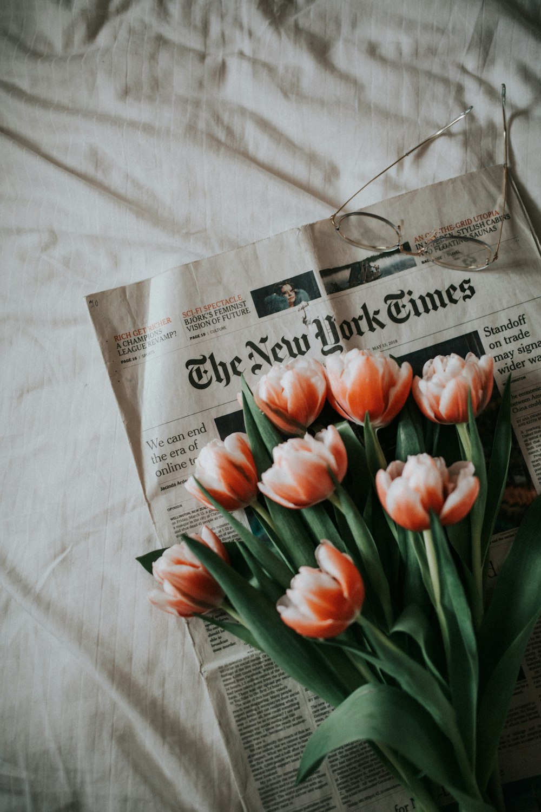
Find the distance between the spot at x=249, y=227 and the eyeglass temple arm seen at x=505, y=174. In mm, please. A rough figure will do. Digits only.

212

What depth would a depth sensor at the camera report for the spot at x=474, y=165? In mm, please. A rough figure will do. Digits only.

535

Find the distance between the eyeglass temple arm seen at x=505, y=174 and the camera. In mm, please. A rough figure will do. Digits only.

525

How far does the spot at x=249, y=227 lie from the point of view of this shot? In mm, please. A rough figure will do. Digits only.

544

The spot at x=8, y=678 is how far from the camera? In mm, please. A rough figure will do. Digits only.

519

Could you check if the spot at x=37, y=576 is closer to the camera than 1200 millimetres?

yes

